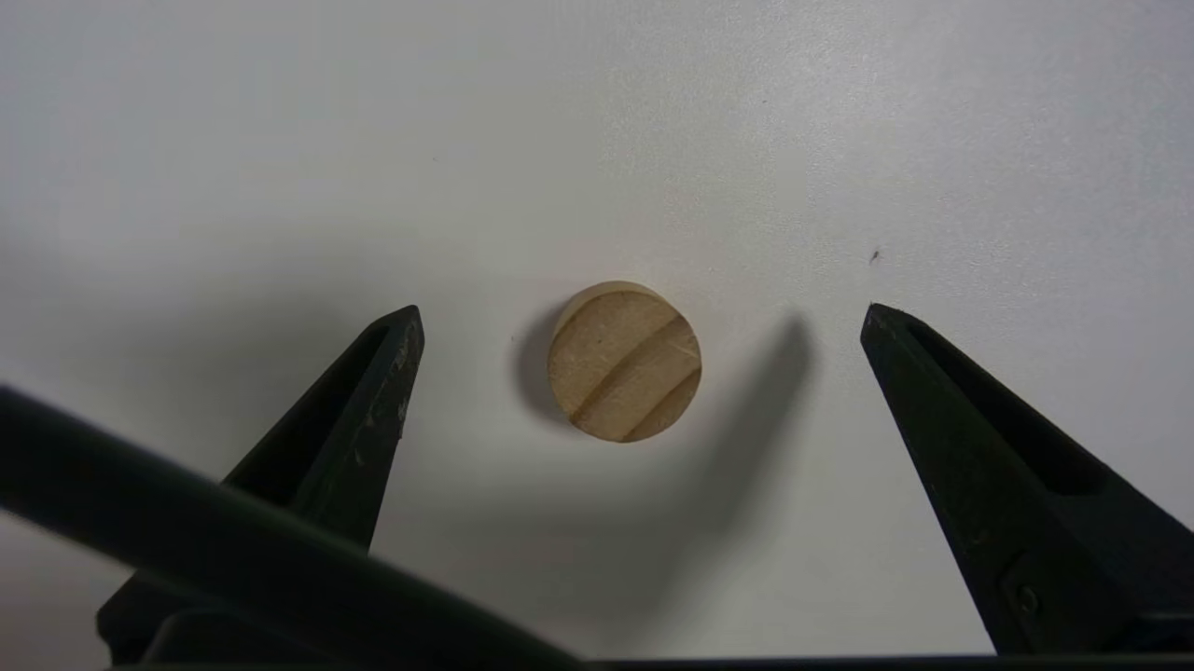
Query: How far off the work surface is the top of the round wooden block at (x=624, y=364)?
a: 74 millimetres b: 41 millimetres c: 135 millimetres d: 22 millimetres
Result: d
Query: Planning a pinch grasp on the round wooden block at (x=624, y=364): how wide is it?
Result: 31 millimetres
